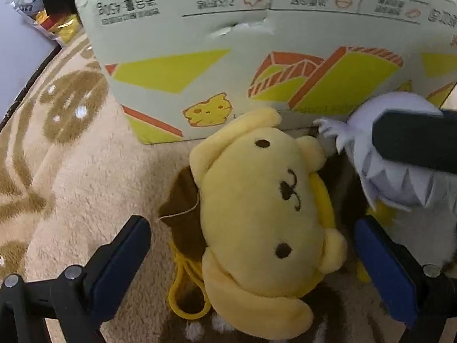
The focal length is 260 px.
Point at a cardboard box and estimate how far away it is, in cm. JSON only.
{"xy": [256, 42], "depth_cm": 10.6}
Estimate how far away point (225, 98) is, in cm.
13.5
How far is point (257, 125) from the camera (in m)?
0.12
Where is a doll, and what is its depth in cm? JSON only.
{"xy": [400, 166], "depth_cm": 8.3}
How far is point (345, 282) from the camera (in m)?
0.13
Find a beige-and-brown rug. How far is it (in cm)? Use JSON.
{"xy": [50, 166], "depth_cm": 15.9}
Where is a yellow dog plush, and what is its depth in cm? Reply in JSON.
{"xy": [268, 207], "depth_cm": 9.7}
